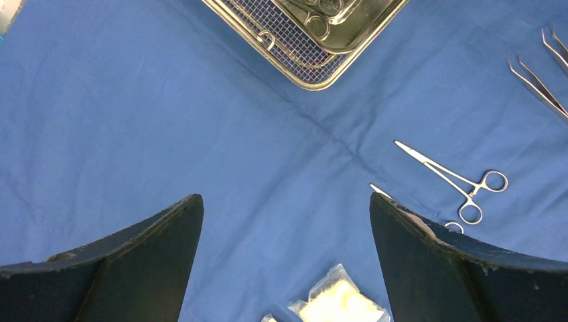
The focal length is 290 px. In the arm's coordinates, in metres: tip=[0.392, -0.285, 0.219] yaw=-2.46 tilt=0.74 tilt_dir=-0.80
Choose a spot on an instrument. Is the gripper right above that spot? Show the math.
Instrument: pixel (431, 164)
Going straight down, the gripper lands at: (300, 153)
Offset right in the image ≈ 0.154 m
Offset up in the image ≈ -0.013 m
Image right, in the arm's axes = (cos(yaw), sin(yaw)) = (cos(-2.46), sin(-2.46)) = (-0.777, -0.630)
Image up, in the arm's axes = (-sin(yaw), cos(yaw)) = (0.630, -0.777)
Move = offset right × image right + offset up × image up = 0.154 × (-0.777, -0.630) + (-0.013) × (0.630, -0.777) = (-0.128, -0.087) m
Target = tip + move = (0.392, -0.285) + (-0.128, -0.087) = (0.264, -0.372) m
Distance to move = √((-0.128)² + (-0.087)²) = 0.155 m
Lined up (within 0.02 m)? 0.155 ≥ 0.02, so no
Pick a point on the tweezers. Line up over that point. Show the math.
Tweezers: pixel (535, 85)
Going straight down, the gripper lands at: (300, 153)
Offset right in the image ≈ 0.260 m
Offset up in the image ≈ 0.076 m
Image right, in the arm's axes = (cos(yaw), sin(yaw)) = (cos(-2.46), sin(-2.46)) = (-0.777, -0.630)
Image up, in the arm's axes = (-sin(yaw), cos(yaw)) = (0.630, -0.777)
Move = offset right × image right + offset up × image up = 0.260 × (-0.777, -0.630) + 0.076 × (0.630, -0.777) = (-0.154, -0.223) m
Target = tip + move = (0.392, -0.285) + (-0.154, -0.223) = (0.238, -0.508) m
Distance to move = √((-0.154)² + (-0.223)²) = 0.271 m
Already lined up (within 0.02 m)? 0.271 ≥ 0.02, so no
